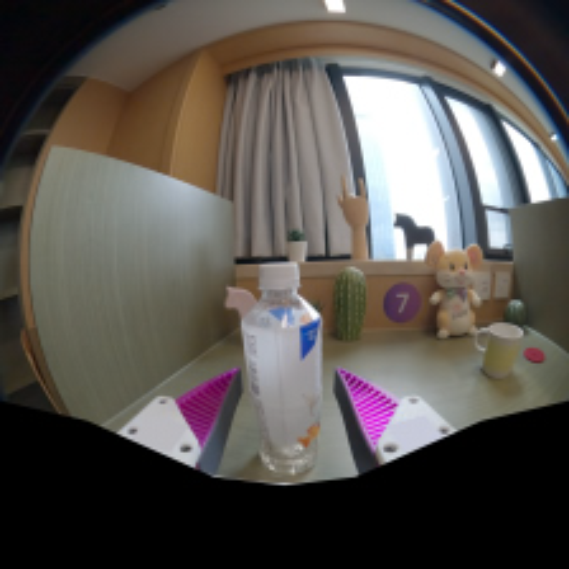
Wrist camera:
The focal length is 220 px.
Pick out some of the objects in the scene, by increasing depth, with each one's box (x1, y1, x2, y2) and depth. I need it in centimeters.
clear plastic bottle: [241, 262, 323, 475], 14.9 cm
mouse plush toy: [424, 241, 483, 338], 44.3 cm
green cactus: [333, 267, 366, 340], 52.1 cm
pink animal figurine: [226, 287, 257, 318], 52.6 cm
black horse figurine: [394, 213, 434, 259], 59.7 cm
small potted plant: [287, 229, 307, 262], 64.3 cm
wooden hand model: [338, 178, 368, 259], 65.6 cm
grey curtain: [216, 58, 353, 259], 87.7 cm

